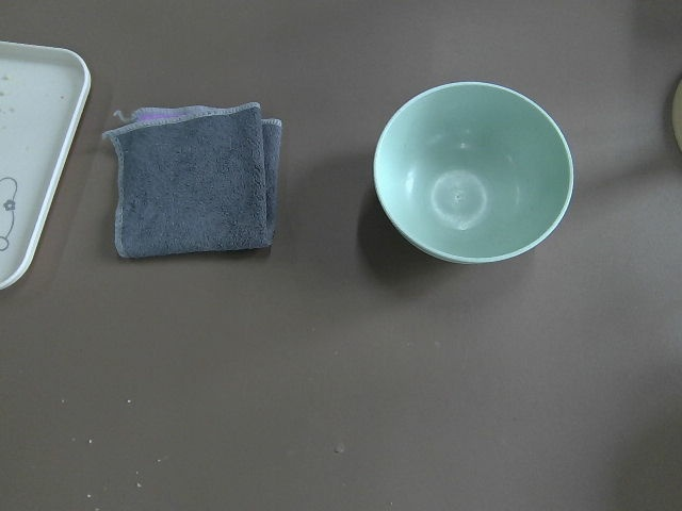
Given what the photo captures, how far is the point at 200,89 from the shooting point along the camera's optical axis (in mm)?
430

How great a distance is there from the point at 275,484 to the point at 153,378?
4.68 inches

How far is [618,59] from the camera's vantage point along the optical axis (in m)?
0.415

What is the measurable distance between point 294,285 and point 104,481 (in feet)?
0.638

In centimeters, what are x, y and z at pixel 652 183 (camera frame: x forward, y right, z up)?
(38.6, 24.3, 5.5)

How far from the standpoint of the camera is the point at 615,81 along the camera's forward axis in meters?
0.410

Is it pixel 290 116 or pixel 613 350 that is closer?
pixel 613 350

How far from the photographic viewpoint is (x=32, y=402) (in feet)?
1.211

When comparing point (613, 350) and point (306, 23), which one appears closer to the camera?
point (613, 350)

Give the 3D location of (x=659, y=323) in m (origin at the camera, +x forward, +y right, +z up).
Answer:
(0.358, 0.231, -0.051)

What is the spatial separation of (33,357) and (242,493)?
7.57 inches

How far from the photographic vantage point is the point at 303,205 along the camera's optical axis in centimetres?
39.7

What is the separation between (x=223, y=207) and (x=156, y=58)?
16.4cm

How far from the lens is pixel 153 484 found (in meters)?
0.350

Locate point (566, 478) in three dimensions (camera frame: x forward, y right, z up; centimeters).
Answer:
(33.6, 15.3, -15.4)

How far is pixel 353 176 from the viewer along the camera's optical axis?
401 mm

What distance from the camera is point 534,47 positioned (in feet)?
1.386

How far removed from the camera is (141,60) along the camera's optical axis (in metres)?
0.441

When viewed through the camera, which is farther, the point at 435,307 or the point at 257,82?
the point at 257,82

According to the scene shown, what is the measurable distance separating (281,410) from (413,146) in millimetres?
219

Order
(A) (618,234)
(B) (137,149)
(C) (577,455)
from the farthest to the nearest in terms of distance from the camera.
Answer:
(B) (137,149) → (A) (618,234) → (C) (577,455)

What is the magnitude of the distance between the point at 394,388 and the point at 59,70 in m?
0.402

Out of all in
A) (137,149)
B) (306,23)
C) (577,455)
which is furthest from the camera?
(306,23)
